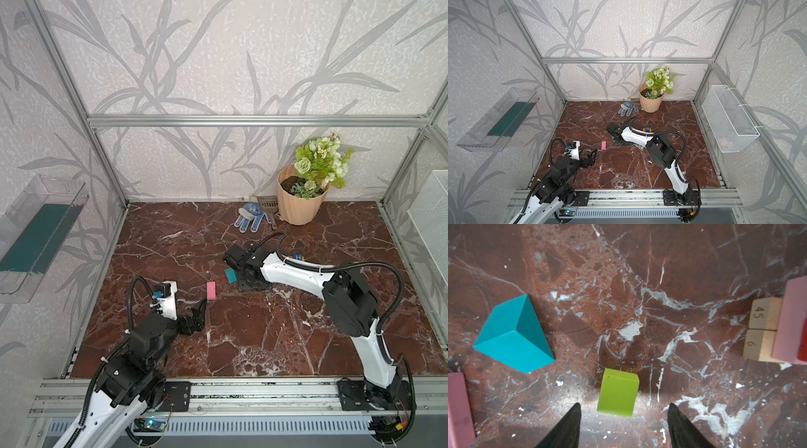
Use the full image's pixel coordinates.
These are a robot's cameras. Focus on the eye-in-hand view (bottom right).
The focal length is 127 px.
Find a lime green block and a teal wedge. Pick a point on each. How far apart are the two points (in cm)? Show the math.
Lime green block: at (617, 393), depth ~ 10.2 cm
Teal wedge: at (512, 336), depth ~ 8.3 cm
Offset across the image ~ 8.1 cm
Depth offset = 10.2 - 8.3 = 1.9 cm
Straight-line distance = sqrt(offset across the image**2 + depth offset**2) = sqrt(8.1**2 + 1.9**2) = 8.3 cm
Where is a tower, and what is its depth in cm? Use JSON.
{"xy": [762, 329], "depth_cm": 10.7}
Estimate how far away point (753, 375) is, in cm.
12.4
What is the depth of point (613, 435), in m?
0.123
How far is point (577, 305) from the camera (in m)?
0.109
